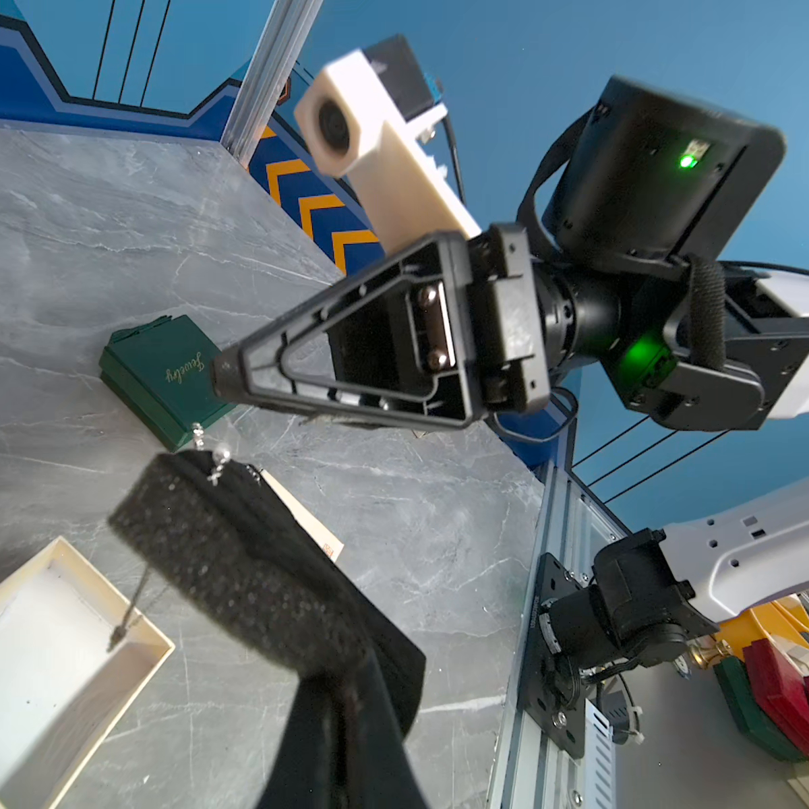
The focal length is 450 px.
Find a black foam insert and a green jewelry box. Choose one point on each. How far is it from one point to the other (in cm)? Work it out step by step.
Black foam insert: at (243, 561), depth ~ 7.6 cm
Green jewelry box: at (166, 379), depth ~ 34.2 cm
Difference across the image ~ 12.3 cm
Depth difference = 34.2 - 7.6 = 26.6 cm
Total distance = sqrt(difference across the image**2 + depth difference**2) = sqrt(12.3**2 + 26.6**2) = 29.3 cm
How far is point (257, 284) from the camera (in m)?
0.553
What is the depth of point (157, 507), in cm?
7.6
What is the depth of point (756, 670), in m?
0.585
